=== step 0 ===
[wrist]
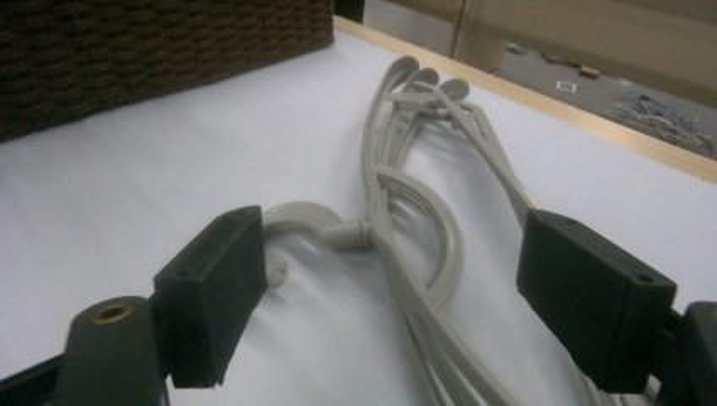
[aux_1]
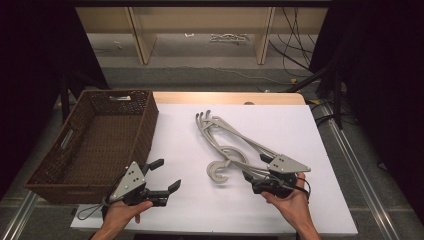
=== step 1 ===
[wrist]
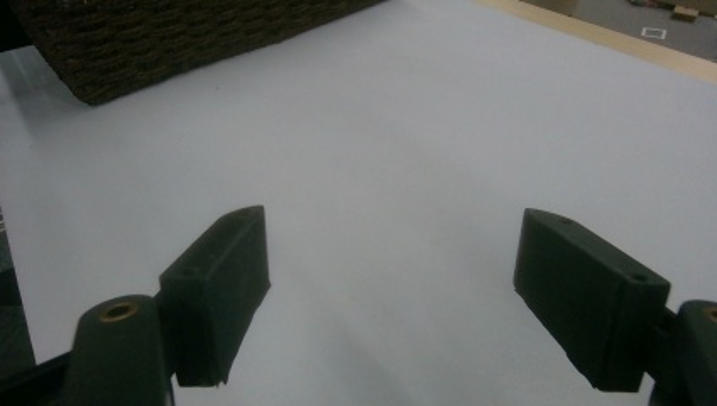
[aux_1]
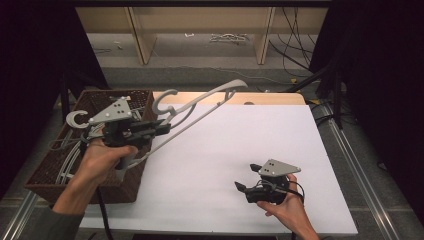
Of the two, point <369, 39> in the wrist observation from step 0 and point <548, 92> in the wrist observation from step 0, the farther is point <548, 92> in the wrist observation from step 0.
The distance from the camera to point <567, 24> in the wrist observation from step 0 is 138.6 centimetres.
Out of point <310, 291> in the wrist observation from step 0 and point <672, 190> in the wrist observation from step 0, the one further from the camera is point <672, 190> in the wrist observation from step 0.
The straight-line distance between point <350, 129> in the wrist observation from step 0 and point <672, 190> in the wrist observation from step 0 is 28.4 centimetres.
